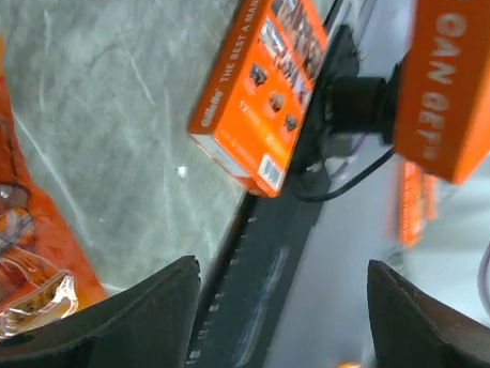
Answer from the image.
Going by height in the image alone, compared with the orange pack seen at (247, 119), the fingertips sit lower.
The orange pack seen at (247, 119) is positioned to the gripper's left.
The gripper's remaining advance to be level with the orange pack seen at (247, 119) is 7 inches.
